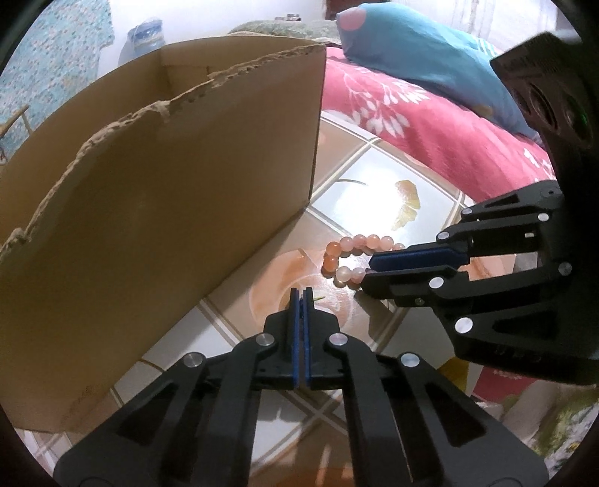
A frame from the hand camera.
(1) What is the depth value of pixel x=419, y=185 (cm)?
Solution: Approximately 17.4 centimetres
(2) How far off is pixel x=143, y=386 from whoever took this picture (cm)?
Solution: Approximately 9.1 centimetres
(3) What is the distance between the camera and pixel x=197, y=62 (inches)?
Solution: Approximately 5.3 inches
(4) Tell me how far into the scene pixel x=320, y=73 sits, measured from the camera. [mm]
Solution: Approximately 87 millimetres
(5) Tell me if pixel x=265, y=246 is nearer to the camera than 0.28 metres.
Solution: Yep
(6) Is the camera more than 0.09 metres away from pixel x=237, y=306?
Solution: Yep
